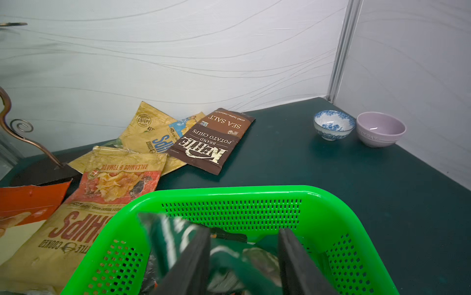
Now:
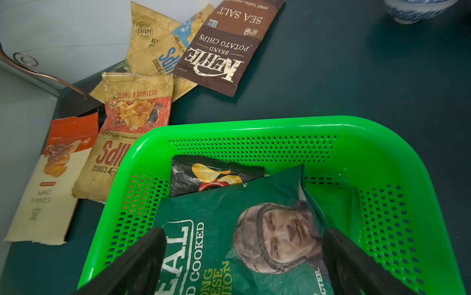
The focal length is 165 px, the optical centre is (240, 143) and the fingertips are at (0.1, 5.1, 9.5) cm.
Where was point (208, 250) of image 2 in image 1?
out of view
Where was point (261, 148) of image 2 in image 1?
[241, 213]
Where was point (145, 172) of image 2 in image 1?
[126, 238]
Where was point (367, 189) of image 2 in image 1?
[330, 247]
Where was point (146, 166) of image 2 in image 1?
[129, 231]
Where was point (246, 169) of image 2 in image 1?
[231, 235]
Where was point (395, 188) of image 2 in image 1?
[346, 237]
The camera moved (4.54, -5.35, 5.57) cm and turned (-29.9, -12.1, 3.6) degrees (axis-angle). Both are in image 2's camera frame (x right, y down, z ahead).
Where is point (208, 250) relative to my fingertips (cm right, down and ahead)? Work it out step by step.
Same point in image 1: out of view, so can't triangulate
Depth ≈ 23.2 cm
Right of the camera ≈ -4.5 cm
Down from the camera ≈ 14.0 cm
From the fingertips = (right, down, depth) − fingertips = (-4.5, 14.0, 23.2) − (0.1, 5.1, 9.5) = (-4.6, 8.9, 13.7) cm
Is that point where the fingertips would close? no
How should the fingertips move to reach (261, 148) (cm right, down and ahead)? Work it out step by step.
Same point in image 1: (241, 213)
Lens distortion: small, but non-square pixels can throw off triangulation
Depth ≈ 24.7 cm
Right of the camera ≈ 3.1 cm
Down from the camera ≈ 0.6 cm
From the fingertips = (right, down, depth) − fingertips = (3.1, 0.6, 24.7) − (0.1, 5.1, 9.5) = (3.0, -4.5, 15.2) cm
Is that point where the fingertips would close? no
